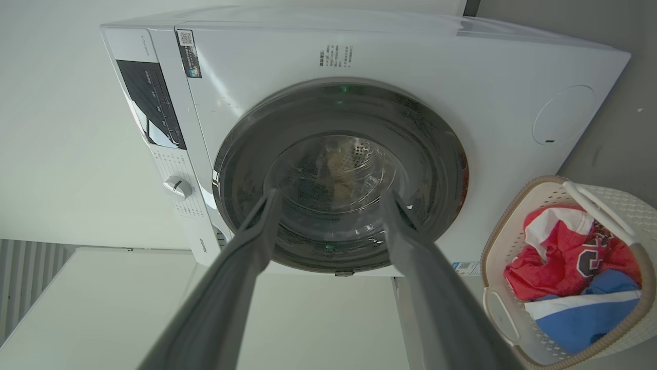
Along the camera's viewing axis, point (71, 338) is 134.6 cm out.
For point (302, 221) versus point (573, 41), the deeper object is point (302, 221).
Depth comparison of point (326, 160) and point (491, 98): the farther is point (326, 160).
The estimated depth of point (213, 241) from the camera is 63.2 cm.
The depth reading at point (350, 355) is 119.3 cm.
